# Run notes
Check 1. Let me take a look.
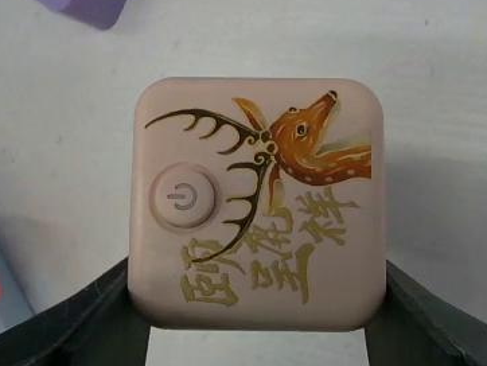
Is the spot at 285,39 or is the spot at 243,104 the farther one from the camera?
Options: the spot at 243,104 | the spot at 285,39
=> the spot at 285,39
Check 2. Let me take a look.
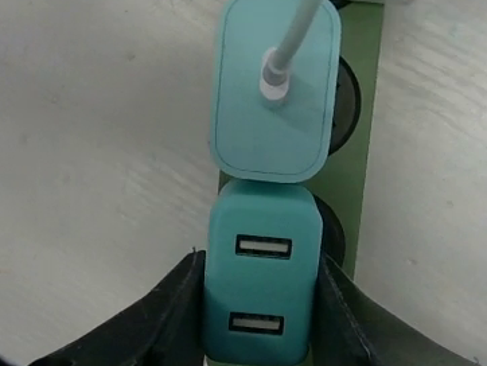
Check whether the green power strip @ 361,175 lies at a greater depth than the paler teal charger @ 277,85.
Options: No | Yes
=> Yes
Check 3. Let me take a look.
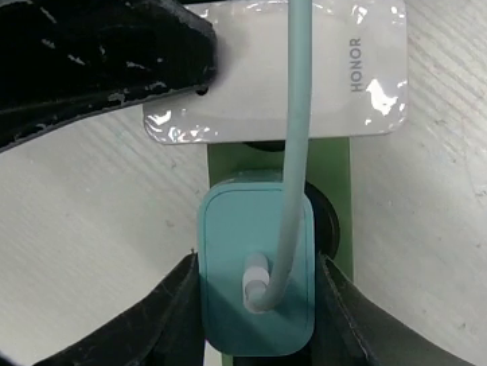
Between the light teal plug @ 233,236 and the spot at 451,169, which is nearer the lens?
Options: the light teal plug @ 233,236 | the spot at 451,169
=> the light teal plug @ 233,236
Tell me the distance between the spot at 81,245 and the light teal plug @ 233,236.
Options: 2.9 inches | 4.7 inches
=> 4.7 inches
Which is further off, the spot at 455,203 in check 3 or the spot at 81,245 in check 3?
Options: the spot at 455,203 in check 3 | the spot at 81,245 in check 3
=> the spot at 81,245 in check 3
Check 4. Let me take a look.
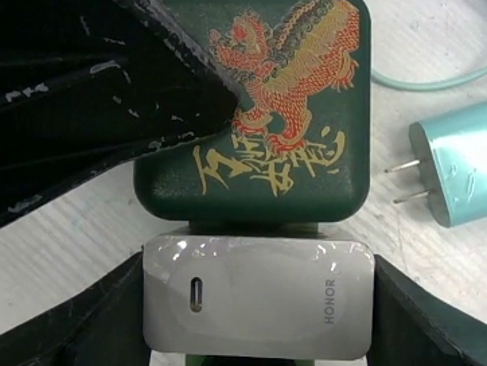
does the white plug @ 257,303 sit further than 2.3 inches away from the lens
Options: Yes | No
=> Yes
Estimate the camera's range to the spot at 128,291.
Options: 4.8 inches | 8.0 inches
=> 4.8 inches
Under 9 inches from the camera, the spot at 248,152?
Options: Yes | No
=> Yes
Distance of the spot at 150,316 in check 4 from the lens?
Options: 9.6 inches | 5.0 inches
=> 5.0 inches
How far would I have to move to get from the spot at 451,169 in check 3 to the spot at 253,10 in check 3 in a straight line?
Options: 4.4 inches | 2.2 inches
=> 4.4 inches
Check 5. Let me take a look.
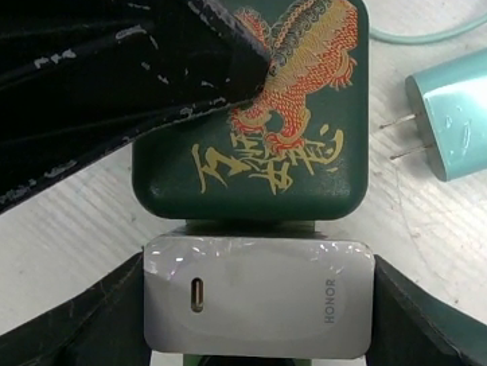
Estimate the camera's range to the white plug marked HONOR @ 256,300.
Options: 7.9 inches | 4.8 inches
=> 4.8 inches
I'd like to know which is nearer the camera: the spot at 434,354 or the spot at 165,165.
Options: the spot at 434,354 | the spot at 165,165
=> the spot at 434,354
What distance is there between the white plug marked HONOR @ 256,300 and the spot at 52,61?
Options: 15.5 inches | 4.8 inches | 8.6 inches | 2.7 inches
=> 2.7 inches
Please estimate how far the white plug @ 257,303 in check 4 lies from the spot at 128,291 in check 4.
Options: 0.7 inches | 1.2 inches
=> 1.2 inches
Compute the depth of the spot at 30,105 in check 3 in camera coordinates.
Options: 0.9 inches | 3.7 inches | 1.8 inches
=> 3.7 inches
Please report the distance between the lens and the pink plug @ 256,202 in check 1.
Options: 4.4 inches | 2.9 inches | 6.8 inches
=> 4.4 inches
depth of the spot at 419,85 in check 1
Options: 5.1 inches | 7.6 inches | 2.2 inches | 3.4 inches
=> 7.6 inches
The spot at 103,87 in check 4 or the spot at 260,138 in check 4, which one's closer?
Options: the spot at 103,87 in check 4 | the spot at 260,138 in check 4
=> the spot at 103,87 in check 4
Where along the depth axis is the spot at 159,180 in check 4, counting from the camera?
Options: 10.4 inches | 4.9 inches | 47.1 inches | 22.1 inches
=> 4.9 inches
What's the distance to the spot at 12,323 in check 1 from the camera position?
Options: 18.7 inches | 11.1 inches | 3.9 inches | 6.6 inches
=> 11.1 inches
